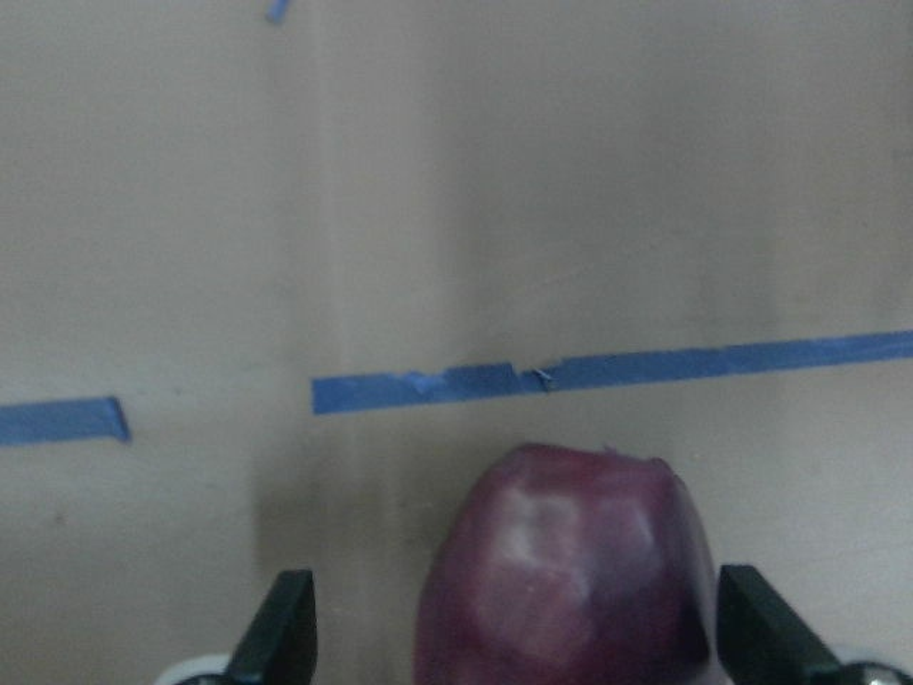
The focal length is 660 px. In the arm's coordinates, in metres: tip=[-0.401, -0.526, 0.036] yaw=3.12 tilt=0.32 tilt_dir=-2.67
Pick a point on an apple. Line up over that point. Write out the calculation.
Apple: pixel (571, 571)
Going straight down, the gripper lands at: (511, 582)
Error right in the image ≈ 0.012 m
Error up in the image ≈ 0.004 m
Image right, in the arm's axes = (cos(yaw), sin(yaw)) = (cos(3.12), sin(3.12)) = (-1.000, 0.022)
Image up, in the arm's axes = (-sin(yaw), cos(yaw)) = (-0.022, -1.000)
Move = error right × image right + error up × image up = 0.012 × (-1.000, 0.022) + 0.004 × (-0.022, -1.000) = (-0.012, -0.004) m
Target = tip + move = (-0.401, -0.526) + (-0.012, -0.004) = (-0.413, -0.530) m
Distance to move = √((-0.012)² + (-0.004)²) = 0.013 m
Lined up before the move (within 0.02 m)? 0.013 < 0.02, so yes
